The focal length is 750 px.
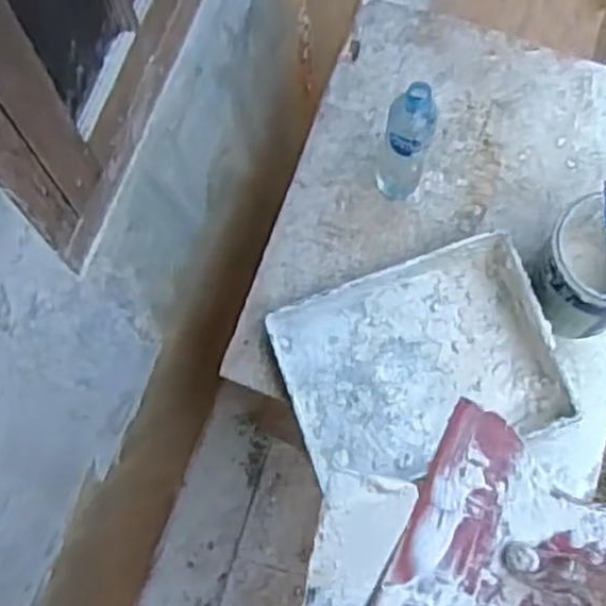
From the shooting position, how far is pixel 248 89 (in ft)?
3.997

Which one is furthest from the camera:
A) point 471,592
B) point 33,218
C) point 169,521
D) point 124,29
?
point 169,521

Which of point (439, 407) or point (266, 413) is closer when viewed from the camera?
point (439, 407)

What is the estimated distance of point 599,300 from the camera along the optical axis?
0.925 meters

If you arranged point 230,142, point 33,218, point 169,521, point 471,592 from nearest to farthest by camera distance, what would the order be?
point 471,592 → point 33,218 → point 230,142 → point 169,521

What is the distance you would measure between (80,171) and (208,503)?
876 millimetres

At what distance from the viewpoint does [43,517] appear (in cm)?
90.0

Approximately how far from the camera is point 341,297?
103.4 centimetres

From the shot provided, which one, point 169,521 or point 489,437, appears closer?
point 489,437

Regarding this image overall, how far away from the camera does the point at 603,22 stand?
6.275 ft

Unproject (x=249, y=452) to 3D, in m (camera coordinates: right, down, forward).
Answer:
(-0.109, 0.306, 1.522)

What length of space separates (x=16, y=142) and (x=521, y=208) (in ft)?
2.417

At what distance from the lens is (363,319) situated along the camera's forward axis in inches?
40.87

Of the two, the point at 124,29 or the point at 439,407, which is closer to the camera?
the point at 124,29

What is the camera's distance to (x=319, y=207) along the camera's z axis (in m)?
1.127

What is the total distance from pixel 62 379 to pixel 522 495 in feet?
2.105

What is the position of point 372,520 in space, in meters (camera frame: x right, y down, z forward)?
(0.032, 0.099, 0.336)

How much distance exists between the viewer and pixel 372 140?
1165 millimetres

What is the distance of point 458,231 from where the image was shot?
44.33 inches

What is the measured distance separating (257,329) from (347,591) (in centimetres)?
72.5

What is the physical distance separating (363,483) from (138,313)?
0.732m

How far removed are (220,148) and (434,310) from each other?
41.5cm

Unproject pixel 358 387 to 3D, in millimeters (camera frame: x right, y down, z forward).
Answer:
(77, 116, 1023)
